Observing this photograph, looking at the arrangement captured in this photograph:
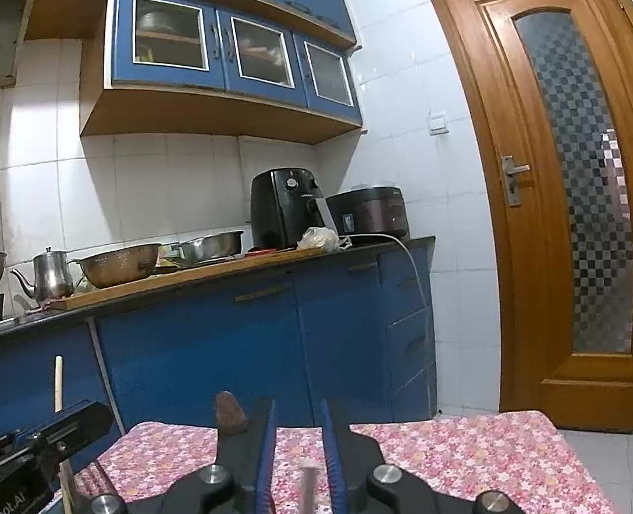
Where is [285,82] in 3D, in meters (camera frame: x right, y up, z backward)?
(-0.103, 0.647, -1.198)

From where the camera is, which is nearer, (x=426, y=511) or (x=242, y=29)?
(x=426, y=511)

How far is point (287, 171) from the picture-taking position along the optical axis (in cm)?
116.0

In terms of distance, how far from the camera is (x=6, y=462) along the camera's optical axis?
0.08 meters

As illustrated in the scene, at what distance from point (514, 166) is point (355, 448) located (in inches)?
52.40

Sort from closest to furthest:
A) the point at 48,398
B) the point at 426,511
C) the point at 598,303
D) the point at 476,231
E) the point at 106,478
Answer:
the point at 426,511 < the point at 106,478 < the point at 48,398 < the point at 598,303 < the point at 476,231

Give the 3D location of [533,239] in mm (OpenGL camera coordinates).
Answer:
(783, 93, -1128)

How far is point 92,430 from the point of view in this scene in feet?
0.45

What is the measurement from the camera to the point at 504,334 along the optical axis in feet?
4.03

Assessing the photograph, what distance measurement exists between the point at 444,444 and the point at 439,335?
1.18m

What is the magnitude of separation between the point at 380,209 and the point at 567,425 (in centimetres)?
113.9

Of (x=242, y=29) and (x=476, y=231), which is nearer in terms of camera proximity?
(x=242, y=29)

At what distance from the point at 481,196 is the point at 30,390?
1458mm

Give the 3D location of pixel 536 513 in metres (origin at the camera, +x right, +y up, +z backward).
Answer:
(0.184, -0.194, -0.191)

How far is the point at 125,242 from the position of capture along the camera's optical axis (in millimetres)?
1026

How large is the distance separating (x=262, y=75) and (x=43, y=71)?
30.26 inches

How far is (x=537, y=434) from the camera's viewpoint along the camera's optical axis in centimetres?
30.6

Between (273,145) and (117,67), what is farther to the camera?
(273,145)

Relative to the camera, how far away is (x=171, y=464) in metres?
0.35

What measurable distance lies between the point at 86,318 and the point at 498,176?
4.346 feet

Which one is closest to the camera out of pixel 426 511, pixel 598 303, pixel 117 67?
pixel 426 511

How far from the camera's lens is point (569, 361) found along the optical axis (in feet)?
3.45

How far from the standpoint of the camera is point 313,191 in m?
1.19
